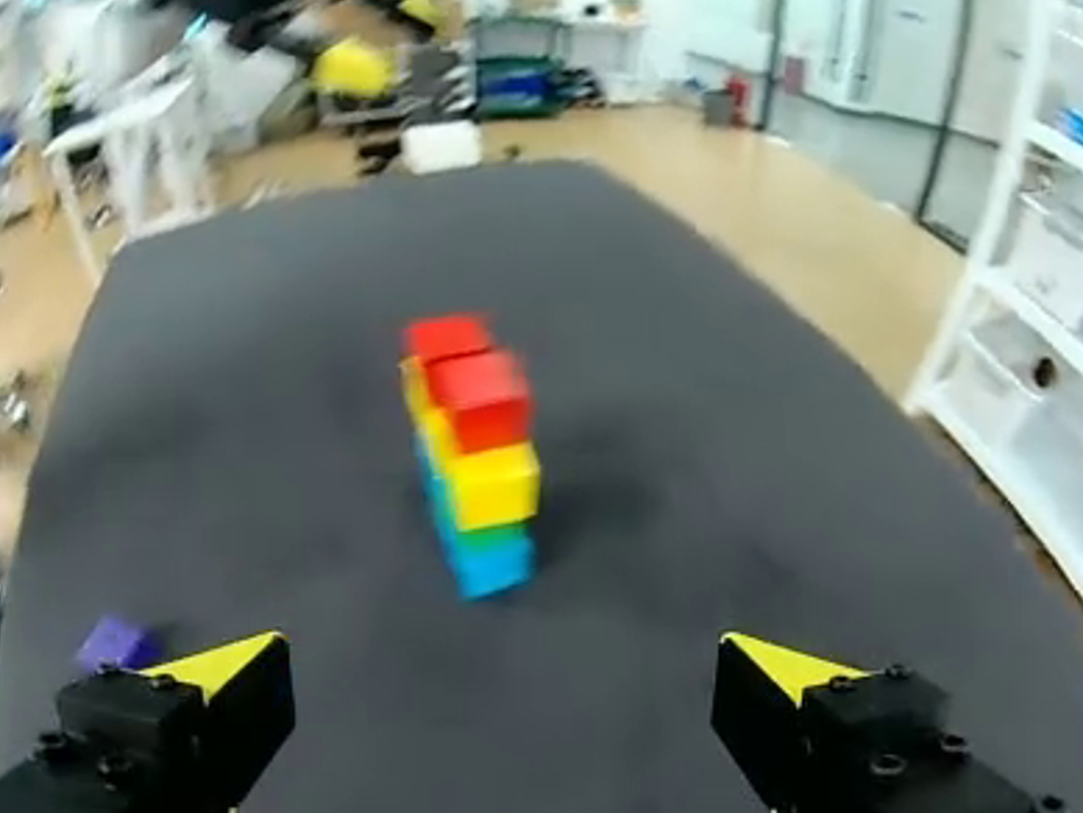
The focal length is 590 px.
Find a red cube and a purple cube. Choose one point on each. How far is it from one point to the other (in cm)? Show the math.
Red cube: at (480, 388), depth ≈ 23.3 cm
Purple cube: at (112, 644), depth ≈ 22.5 cm
Gap across the image ≈ 22.2 cm
Depth gap = 23.3 - 22.5 = 0.8 cm
Straight-line distance = √(gap across the image² + depth gap²) = √(22.2² + 0.8²) = 22.2 cm
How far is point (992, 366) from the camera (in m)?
1.122
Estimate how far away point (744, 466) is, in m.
0.367
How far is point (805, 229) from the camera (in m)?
2.387
